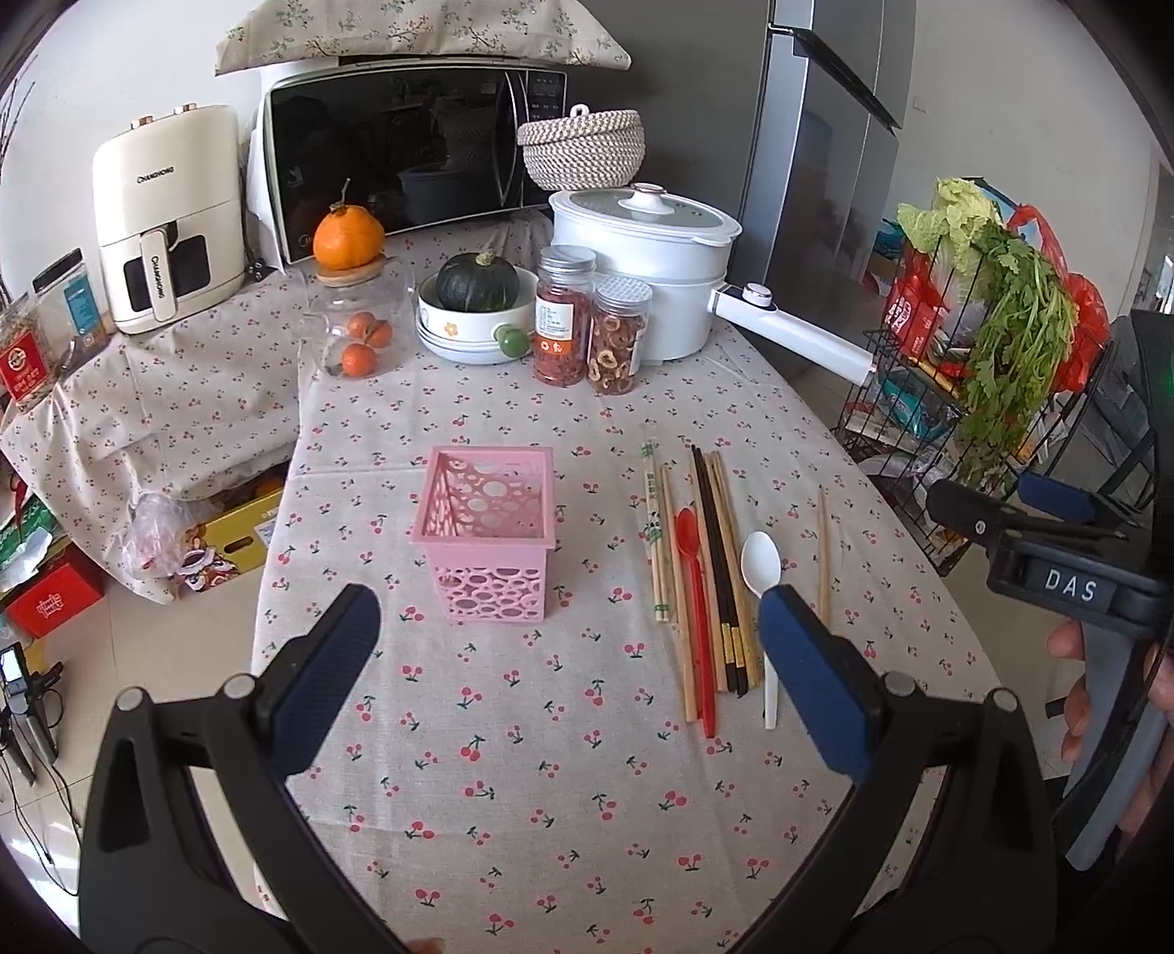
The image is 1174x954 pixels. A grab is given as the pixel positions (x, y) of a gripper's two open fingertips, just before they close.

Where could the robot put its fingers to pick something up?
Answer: [[414, 550], [561, 530]]

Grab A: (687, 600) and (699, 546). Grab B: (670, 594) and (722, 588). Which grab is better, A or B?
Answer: B

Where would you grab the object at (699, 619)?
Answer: [[678, 604], [718, 605]]

